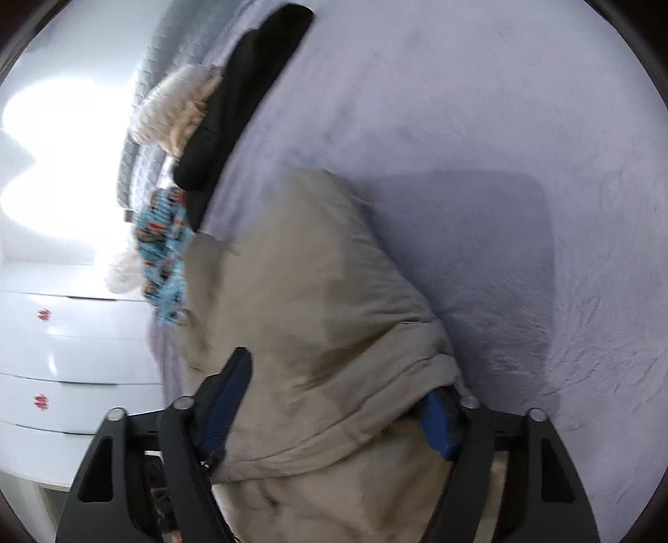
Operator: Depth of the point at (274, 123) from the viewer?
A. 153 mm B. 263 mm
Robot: B
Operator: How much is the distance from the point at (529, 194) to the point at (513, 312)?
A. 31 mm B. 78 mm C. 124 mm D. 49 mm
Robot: D
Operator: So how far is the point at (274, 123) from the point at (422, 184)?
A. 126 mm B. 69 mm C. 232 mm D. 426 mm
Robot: C
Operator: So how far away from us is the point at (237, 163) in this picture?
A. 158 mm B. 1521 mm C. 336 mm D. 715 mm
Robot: C
